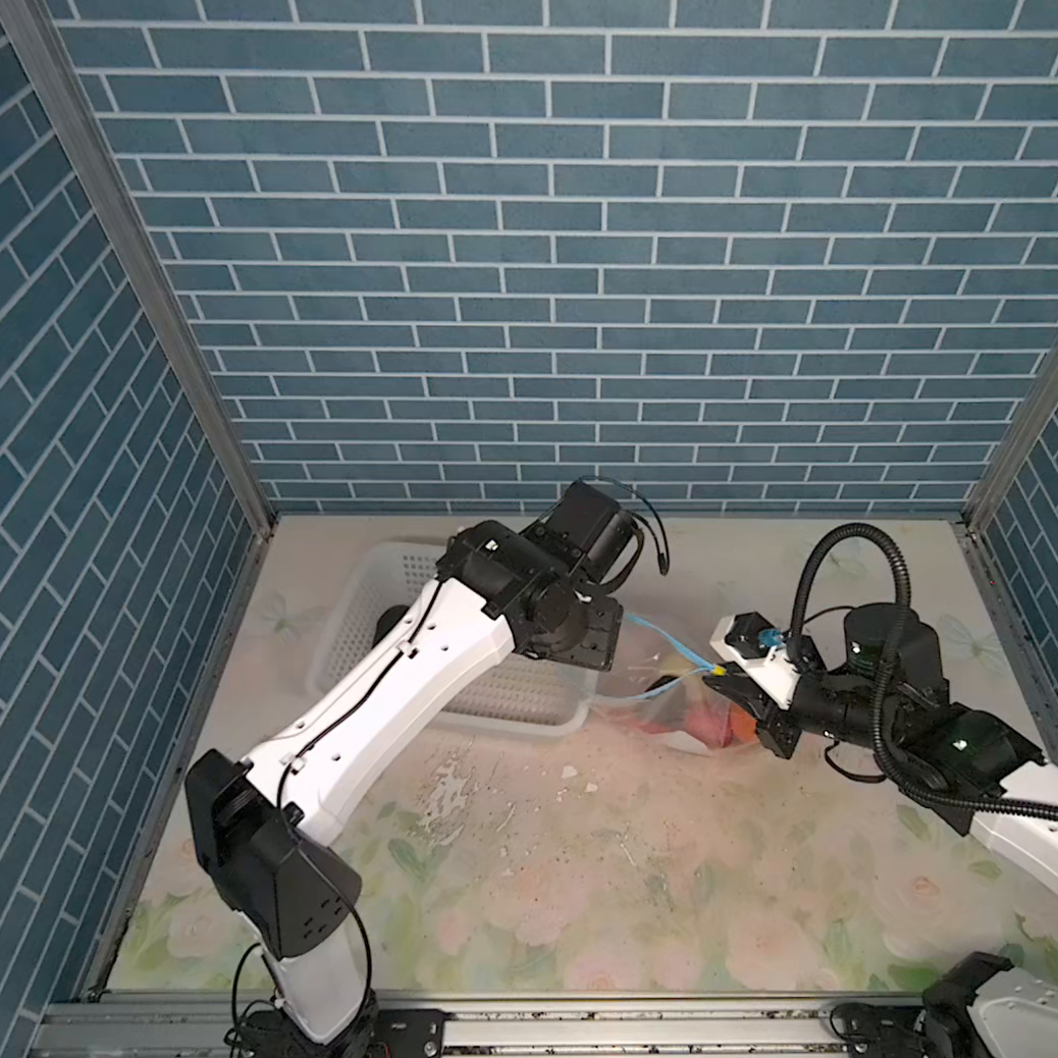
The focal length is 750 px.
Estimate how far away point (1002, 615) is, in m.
1.165
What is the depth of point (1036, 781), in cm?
52.6
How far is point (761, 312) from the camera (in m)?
0.988
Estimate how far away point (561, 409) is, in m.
1.110
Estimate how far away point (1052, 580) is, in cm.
108.8
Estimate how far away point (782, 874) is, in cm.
87.1
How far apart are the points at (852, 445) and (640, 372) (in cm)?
36.6
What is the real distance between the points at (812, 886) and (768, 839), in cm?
7.0
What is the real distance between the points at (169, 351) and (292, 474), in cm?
26.4
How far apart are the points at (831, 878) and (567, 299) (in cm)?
78.5
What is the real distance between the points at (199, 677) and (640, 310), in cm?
81.3
